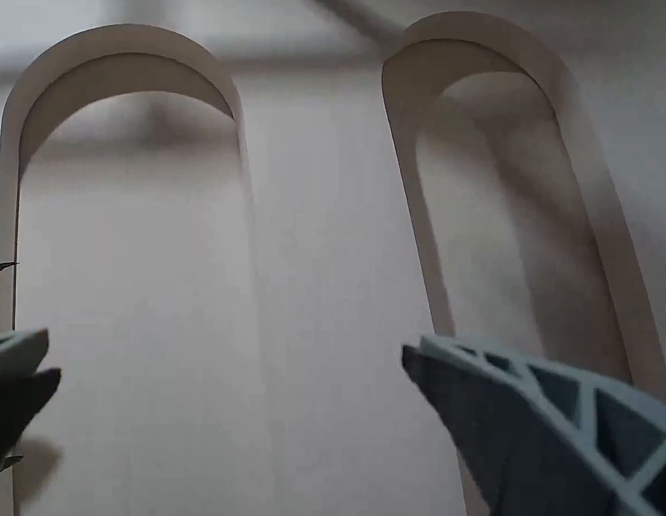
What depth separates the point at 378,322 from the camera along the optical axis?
1668 millimetres

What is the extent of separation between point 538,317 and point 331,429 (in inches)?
34.36

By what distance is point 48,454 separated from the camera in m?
1.549

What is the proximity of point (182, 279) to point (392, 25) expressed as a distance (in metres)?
1.188

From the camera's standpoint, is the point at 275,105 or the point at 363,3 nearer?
the point at 275,105

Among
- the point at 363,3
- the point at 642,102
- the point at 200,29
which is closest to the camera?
the point at 200,29

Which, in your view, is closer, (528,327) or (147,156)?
(147,156)

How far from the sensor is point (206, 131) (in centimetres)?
190.8

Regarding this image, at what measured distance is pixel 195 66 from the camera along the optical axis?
1.921 metres

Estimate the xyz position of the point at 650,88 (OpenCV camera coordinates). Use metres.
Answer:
(1.262, -0.640, 2.146)

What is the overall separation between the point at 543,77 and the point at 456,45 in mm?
366

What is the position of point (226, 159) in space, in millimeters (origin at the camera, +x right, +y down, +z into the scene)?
(-365, -338, 1897)

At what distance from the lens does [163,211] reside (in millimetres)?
1799

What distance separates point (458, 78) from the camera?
2.193 meters

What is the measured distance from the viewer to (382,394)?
161.9 centimetres

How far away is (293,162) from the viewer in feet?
5.706

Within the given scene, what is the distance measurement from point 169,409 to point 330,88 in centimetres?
116.6

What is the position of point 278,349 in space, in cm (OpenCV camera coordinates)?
(-14.7, 26.8, 158.5)

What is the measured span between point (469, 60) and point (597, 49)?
49.4cm

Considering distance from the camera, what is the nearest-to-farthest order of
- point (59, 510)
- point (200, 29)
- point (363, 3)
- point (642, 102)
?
point (59, 510)
point (200, 29)
point (363, 3)
point (642, 102)

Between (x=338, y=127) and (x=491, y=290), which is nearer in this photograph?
(x=338, y=127)

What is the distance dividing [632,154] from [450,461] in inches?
50.10

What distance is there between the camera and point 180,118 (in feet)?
6.221
